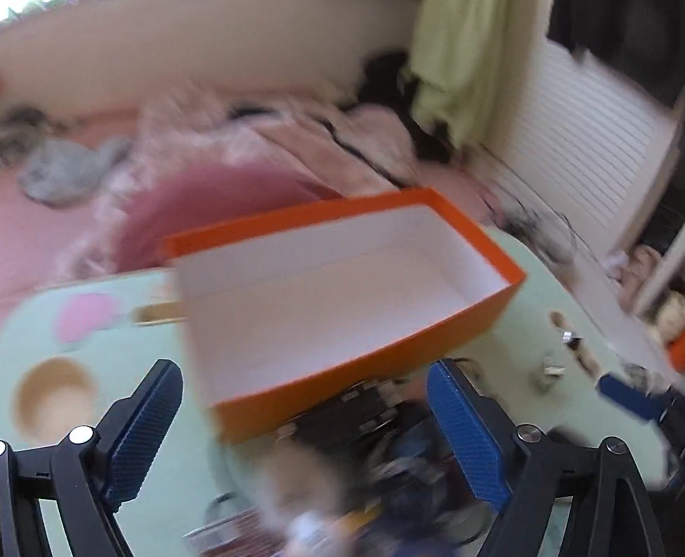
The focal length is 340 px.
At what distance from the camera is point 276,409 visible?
6.56 inches

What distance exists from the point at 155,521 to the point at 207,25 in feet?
4.593

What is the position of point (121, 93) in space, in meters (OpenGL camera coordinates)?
(-0.843, 0.728, -0.989)

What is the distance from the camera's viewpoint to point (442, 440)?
16.4cm

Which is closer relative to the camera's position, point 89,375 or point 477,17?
point 89,375

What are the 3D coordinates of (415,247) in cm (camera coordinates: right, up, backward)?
(7.2, 3.0, -33.2)

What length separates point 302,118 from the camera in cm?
66.0

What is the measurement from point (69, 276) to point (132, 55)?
99.7 cm

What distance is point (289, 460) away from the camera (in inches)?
6.25

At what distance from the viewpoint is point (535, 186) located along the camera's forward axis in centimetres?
87.8

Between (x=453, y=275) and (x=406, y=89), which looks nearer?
(x=453, y=275)

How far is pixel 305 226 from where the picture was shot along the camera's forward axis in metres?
0.252

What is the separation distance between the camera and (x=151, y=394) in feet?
0.255

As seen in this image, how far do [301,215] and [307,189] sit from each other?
0.122 meters

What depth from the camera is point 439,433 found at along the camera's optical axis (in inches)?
6.64

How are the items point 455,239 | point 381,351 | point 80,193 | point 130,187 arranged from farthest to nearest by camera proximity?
point 80,193 > point 130,187 > point 455,239 > point 381,351

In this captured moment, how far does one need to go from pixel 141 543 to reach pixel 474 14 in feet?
3.892

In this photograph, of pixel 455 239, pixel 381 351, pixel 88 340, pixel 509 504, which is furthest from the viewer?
pixel 455 239

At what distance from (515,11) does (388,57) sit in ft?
1.918

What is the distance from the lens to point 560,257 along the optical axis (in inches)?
31.52

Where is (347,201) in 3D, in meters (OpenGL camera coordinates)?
(0.005, 0.059, -0.260)

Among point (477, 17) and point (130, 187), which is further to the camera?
point (477, 17)

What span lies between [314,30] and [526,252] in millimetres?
1216
